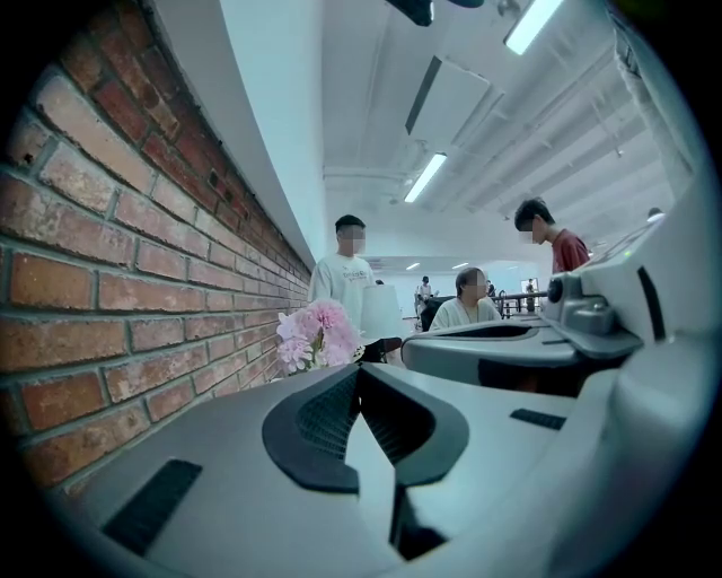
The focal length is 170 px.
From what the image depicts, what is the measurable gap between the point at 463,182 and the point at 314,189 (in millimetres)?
3095

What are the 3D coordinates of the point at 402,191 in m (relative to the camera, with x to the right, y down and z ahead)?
(0.717, -1.656, 2.706)

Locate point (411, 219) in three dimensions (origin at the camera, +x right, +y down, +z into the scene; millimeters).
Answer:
(1132, -1503, 3616)

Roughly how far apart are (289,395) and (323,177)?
2.437 metres

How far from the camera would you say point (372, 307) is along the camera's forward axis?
54.9cm

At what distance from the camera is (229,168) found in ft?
1.110

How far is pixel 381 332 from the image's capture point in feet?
1.698

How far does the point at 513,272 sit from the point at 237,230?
6474mm

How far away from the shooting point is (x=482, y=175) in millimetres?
2452

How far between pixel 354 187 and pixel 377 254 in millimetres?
1453

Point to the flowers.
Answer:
[315, 335]

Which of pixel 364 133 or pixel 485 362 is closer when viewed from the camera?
pixel 485 362

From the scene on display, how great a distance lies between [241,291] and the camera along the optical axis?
0.464 meters

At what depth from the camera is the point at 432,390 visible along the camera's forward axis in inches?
2.77

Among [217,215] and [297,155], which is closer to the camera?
[217,215]

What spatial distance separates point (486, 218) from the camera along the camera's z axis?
3.740 metres

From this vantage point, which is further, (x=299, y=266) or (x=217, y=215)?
(x=299, y=266)

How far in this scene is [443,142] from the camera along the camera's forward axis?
1.485 m
